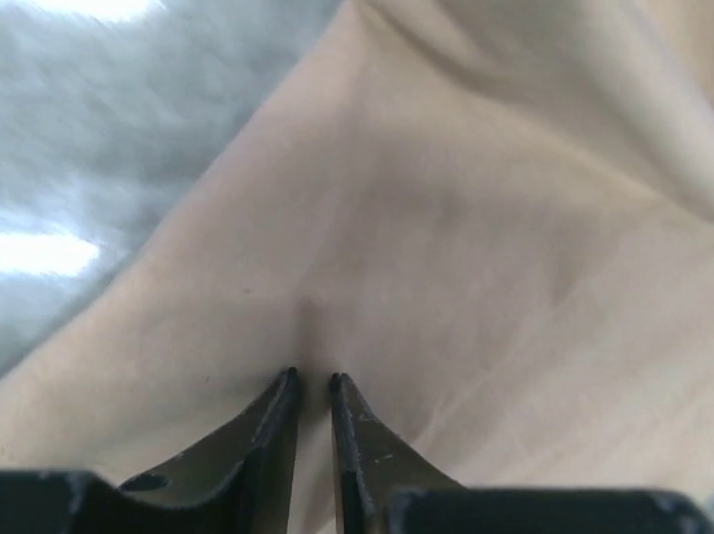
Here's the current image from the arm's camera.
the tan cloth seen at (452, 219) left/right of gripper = right
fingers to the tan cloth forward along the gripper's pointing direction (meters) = 0.03
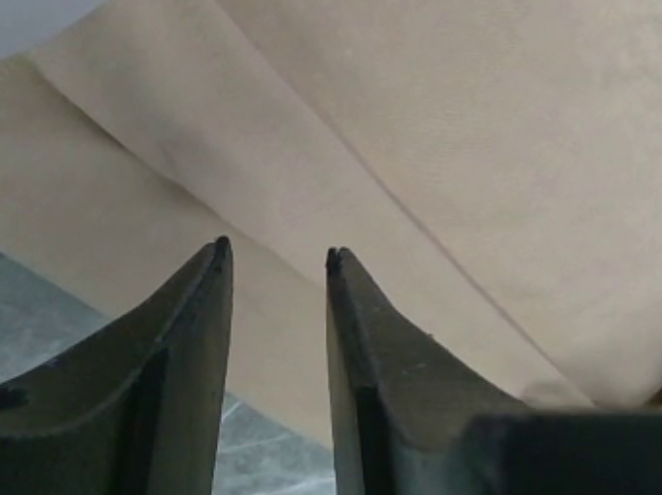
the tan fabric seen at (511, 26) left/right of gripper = right
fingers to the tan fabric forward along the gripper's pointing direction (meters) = 0.13
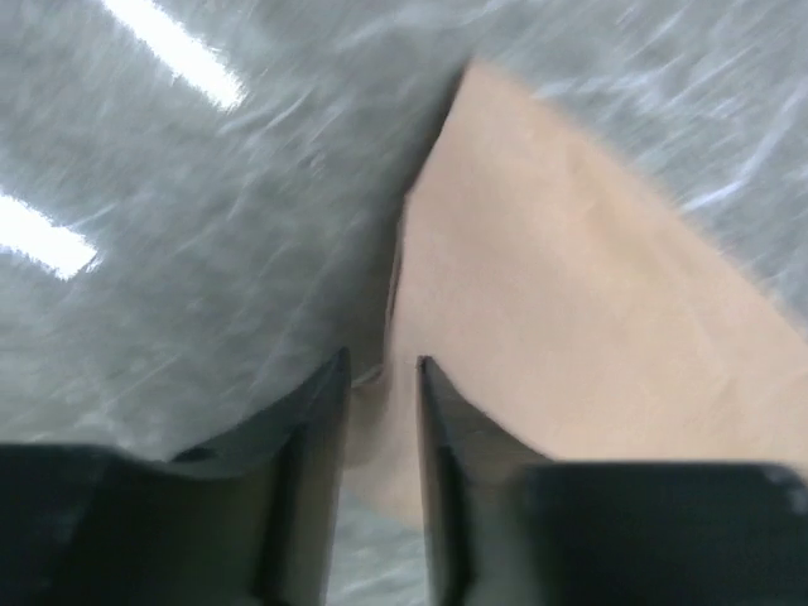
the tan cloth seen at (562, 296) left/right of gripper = right
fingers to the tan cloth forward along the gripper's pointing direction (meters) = 0.10
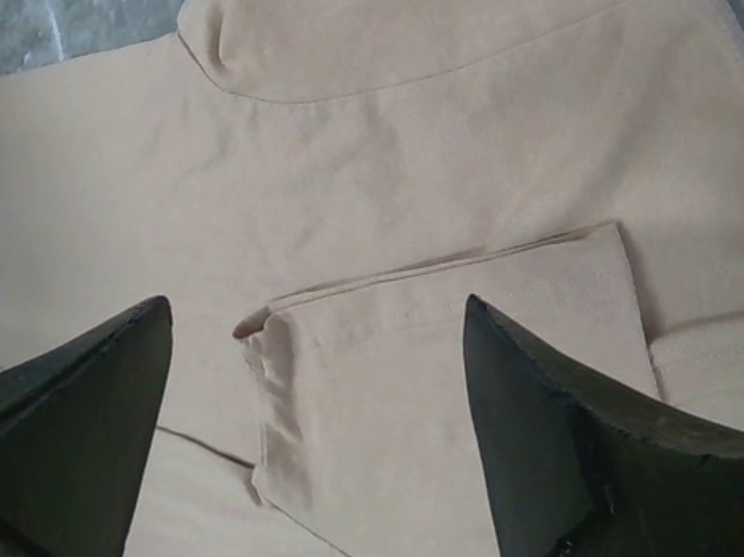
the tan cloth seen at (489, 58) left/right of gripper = right
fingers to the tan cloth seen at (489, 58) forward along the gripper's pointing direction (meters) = 0.11
